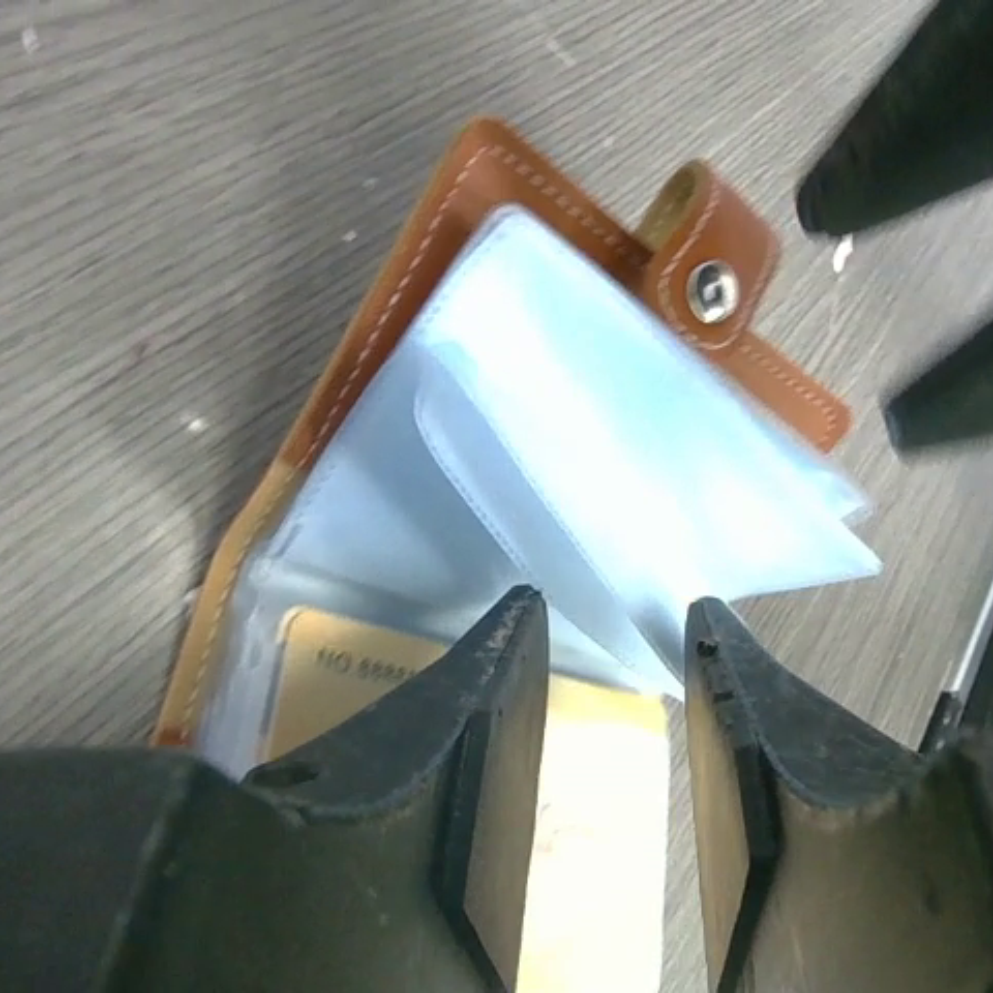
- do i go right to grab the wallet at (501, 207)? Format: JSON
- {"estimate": false}
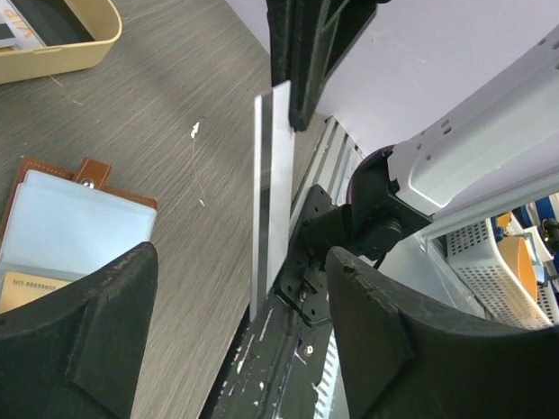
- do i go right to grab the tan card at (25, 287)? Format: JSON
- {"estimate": false}
